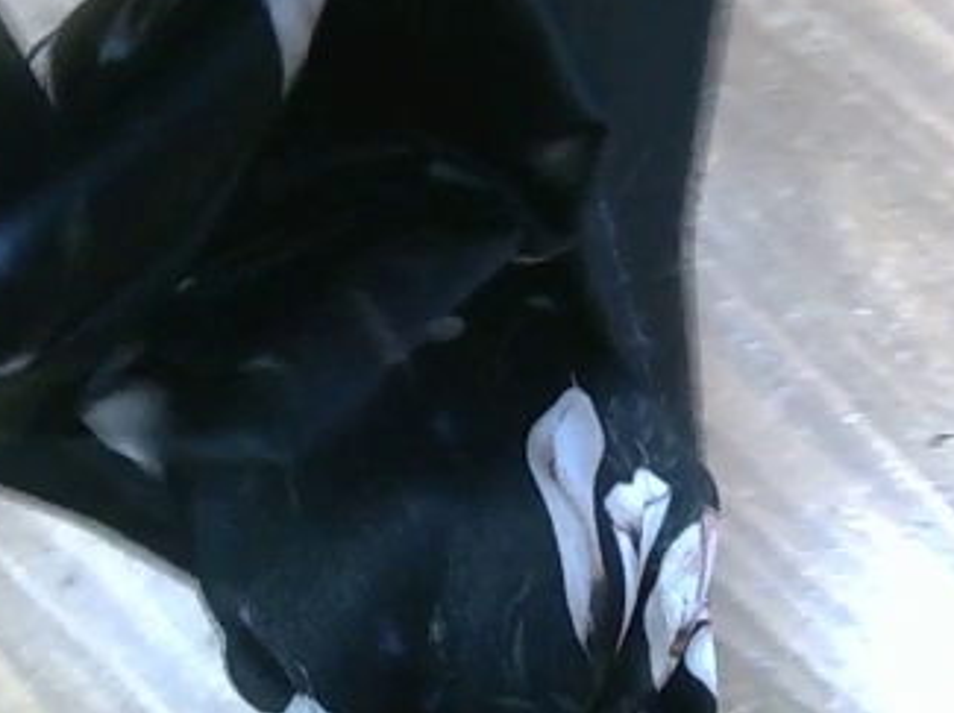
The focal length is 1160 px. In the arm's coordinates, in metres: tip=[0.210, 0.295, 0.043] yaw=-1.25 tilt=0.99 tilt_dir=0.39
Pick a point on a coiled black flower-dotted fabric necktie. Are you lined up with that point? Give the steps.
Coiled black flower-dotted fabric necktie: pixel (289, 277)
Going straight down, the gripper lands at: (507, 659)
Offset right in the image ≈ -0.004 m
Offset up in the image ≈ 0.030 m
Image right, in the arm's axes = (cos(yaw), sin(yaw)) = (cos(-1.25), sin(-1.25)) = (0.315, -0.949)
Image up, in the arm's axes = (-sin(yaw), cos(yaw)) = (0.949, 0.315)
Move = offset right × image right + offset up × image up = -0.004 × (0.315, -0.949) + 0.030 × (0.949, 0.315) = (0.027, 0.013) m
New position = tip + move = (0.210, 0.295) + (0.027, 0.013) = (0.237, 0.308) m
Length of the move = √(0.027² + 0.013²) = 0.030 m
Lined up (within 0.02 m)? 0.030 ≥ 0.02, so no
